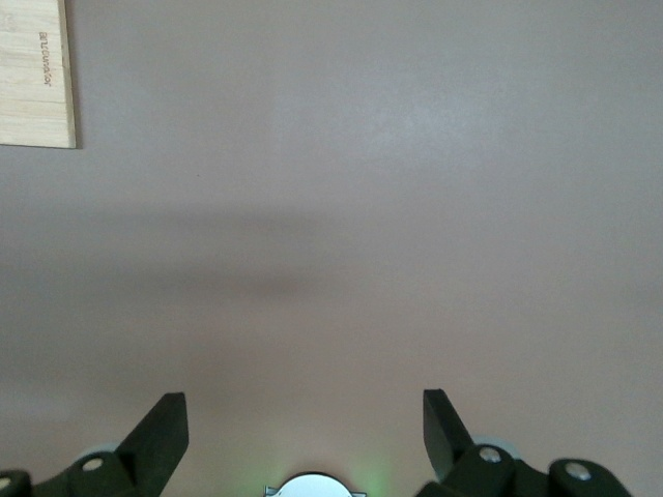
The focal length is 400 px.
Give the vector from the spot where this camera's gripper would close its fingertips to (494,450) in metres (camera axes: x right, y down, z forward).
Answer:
(0.053, -0.007, -0.060)

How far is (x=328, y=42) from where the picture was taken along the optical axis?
22.21 inches

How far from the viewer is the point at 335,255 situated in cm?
63.2

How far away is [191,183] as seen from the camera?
61.2cm

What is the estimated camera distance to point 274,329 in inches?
26.05

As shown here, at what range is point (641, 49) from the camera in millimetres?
557

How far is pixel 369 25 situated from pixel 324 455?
70.2cm

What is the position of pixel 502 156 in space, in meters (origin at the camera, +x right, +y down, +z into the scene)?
(0.251, -0.139, 0.594)

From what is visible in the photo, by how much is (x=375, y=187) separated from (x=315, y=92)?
0.164 m

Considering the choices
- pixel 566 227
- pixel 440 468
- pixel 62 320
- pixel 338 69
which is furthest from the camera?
pixel 62 320

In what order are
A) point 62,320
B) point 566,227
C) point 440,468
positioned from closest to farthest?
point 440,468
point 566,227
point 62,320

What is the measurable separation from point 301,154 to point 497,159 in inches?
11.49

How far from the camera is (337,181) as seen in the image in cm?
60.7

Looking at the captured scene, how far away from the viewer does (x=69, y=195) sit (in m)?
0.619

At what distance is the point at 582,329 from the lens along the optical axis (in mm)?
649

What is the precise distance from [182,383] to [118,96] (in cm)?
47.1

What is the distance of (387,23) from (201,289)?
1.600 feet

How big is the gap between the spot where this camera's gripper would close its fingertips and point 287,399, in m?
0.566

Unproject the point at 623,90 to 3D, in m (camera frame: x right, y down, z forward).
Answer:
(0.414, -0.229, 0.569)

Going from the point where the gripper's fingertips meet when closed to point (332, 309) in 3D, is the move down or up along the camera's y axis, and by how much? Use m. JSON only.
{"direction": "down", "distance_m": 0.036}

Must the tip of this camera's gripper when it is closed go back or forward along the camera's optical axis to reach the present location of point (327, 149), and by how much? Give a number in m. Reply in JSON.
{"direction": "forward", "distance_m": 0.433}

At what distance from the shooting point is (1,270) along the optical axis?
64.8cm

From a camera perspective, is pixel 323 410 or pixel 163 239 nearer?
pixel 163 239

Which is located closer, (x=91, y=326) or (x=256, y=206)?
(x=256, y=206)

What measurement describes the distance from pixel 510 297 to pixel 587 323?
13.8 centimetres

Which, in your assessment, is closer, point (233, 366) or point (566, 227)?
point (566, 227)

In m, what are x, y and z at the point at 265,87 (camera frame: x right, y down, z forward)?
(-0.099, -0.236, 0.579)
